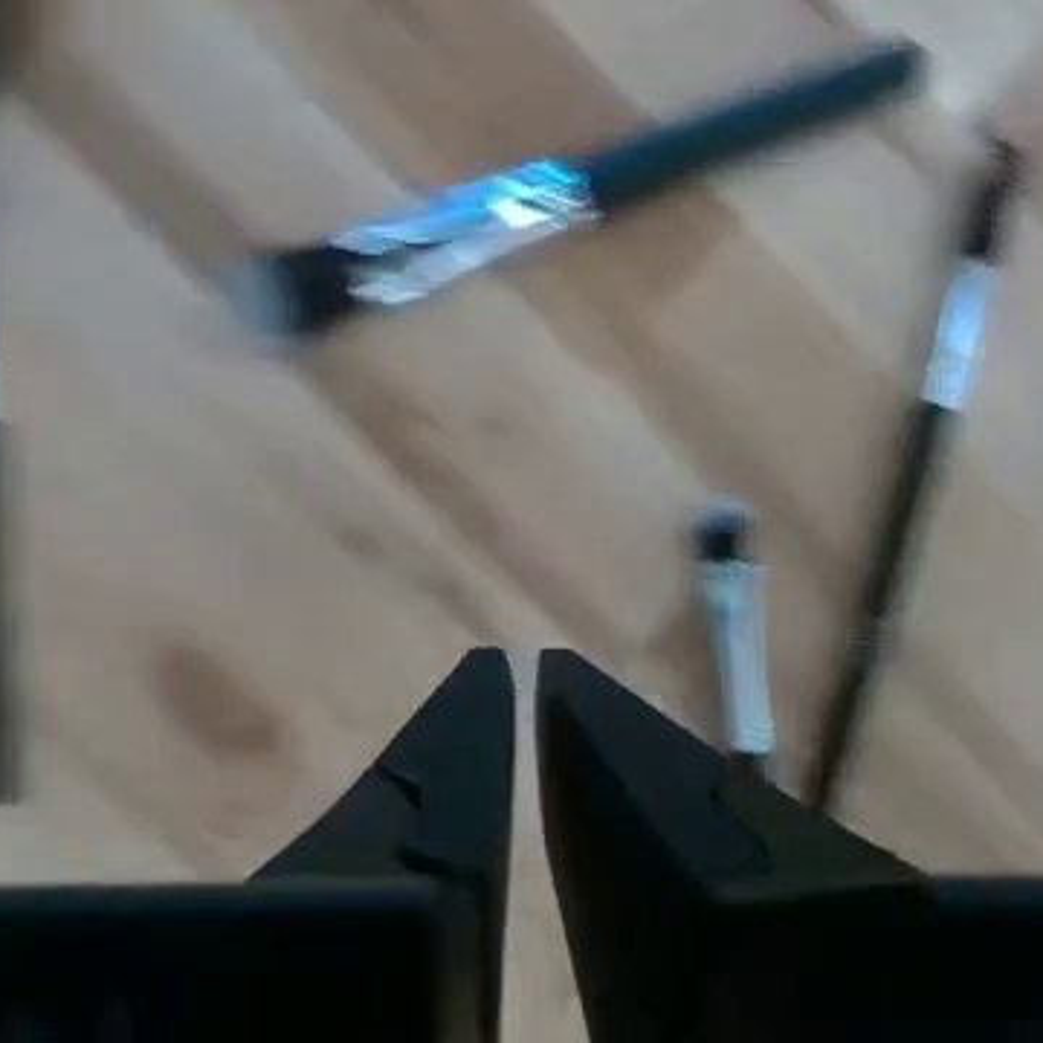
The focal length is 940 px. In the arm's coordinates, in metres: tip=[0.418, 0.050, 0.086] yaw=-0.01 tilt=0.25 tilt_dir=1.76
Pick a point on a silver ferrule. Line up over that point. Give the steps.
Silver ferrule: at (517, 207)
Where the gripper would land: (517, 564)
Offset right in the image ≈ -0.001 m
Offset up in the image ≈ 0.073 m
Image right, in the arm's axes = (cos(yaw), sin(yaw)) = (cos(-0.01), sin(-0.01)) = (1.000, -0.010)
Image up, in the arm's axes = (-sin(yaw), cos(yaw)) = (0.010, 1.000)
Move = offset right × image right + offset up × image up = -0.001 × (1.000, -0.010) + 0.073 × (0.010, 1.000) = (0.000, 0.073) m
Goal = tip + move = (0.418, 0.050) + (0.000, 0.073) = (0.418, 0.123) m
Distance to move = √(0.000² + 0.073²) = 0.073 m
Already lined up (within 0.02 m)? 0.073 ≥ 0.02, so no
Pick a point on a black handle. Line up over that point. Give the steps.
Black handle: at (748, 126)
Where the gripper would land: (517, 564)
Offset right in the image ≈ 0.045 m
Offset up in the image ≈ 0.089 m
Image right, in the arm's axes = (cos(yaw), sin(yaw)) = (cos(-0.01), sin(-0.01)) = (1.000, -0.010)
Image up, in the arm's axes = (-sin(yaw), cos(yaw)) = (0.010, 1.000)
Move = offset right × image right + offset up × image up = 0.045 × (1.000, -0.010) + 0.089 × (0.010, 1.000) = (0.046, 0.089) m
Goal = tip + move = (0.418, 0.050) + (0.046, 0.089) = (0.464, 0.139) m
Distance to move = √(0.046² + 0.089²) = 0.100 m
Already lined up (within 0.02 m)? 0.100 ≥ 0.02, so no
